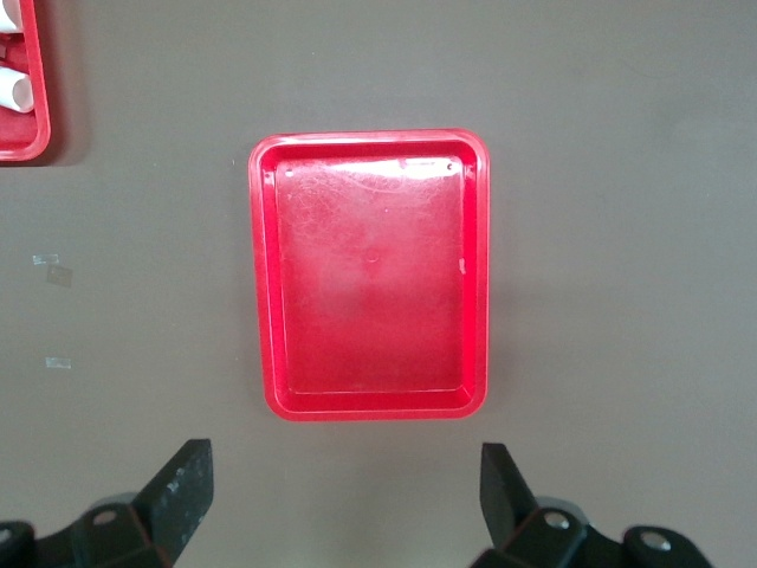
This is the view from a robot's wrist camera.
(1) Distance of the plain red tray at pixel (367, 272) from the lens?
Solution: It's roughly 55.1 cm from the lens.
(2) Let me know whether the plain red tray at pixel (367, 272) exceeds 10 cm in width.
Solution: Yes.
